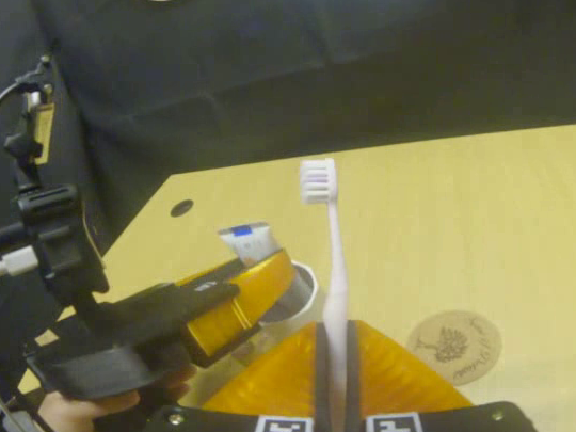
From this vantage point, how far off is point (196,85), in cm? The depth is 66.4 cm.
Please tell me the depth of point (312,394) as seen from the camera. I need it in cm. Depth: 9.4 cm.
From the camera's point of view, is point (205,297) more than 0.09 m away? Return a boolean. true
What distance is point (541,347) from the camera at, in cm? It's roughly 22.2 cm from the lens.
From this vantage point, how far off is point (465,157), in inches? Approximately 19.3 in.
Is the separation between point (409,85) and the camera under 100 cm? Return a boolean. true
